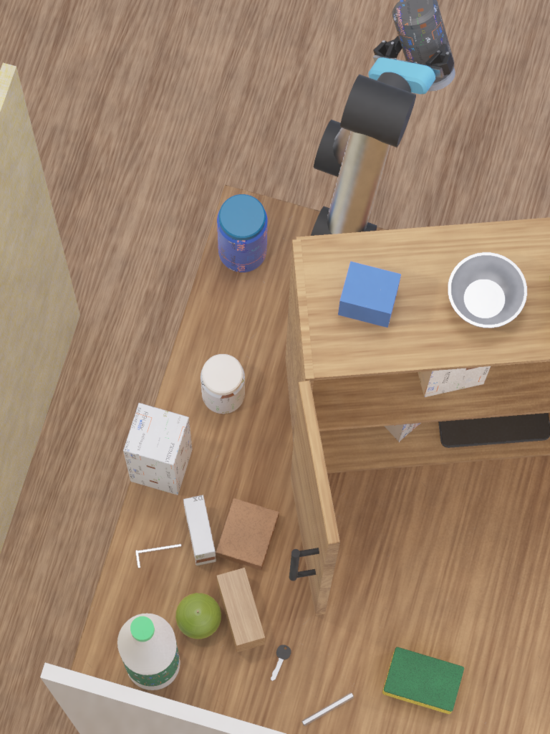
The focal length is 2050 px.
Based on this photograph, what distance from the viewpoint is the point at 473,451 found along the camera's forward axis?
294.0 centimetres

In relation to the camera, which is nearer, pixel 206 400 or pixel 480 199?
pixel 206 400

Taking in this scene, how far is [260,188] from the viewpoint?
4061mm

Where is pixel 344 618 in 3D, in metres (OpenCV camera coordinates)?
(0.097, 0.354, 2.880)

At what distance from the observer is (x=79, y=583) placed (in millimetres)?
3832

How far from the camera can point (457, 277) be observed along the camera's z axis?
97.40 inches

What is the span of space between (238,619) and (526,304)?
0.64 metres

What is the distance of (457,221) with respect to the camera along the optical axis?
404.7 cm

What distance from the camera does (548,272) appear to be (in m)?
2.50

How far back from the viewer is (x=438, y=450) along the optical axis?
2940 millimetres

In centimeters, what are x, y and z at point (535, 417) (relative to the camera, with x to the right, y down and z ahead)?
(37.5, 7.3, 294.7)

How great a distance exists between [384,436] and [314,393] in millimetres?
268

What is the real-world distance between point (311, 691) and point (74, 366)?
126.9 centimetres

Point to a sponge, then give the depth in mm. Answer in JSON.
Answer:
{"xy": [423, 680], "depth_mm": 2822}

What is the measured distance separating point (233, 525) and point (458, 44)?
160.2cm

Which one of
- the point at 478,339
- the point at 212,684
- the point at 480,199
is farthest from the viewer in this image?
the point at 480,199

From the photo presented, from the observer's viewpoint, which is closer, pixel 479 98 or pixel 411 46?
pixel 411 46

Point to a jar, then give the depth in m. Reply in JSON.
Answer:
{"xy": [422, 34], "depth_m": 2.956}

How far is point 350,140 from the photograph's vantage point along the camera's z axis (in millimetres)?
2717
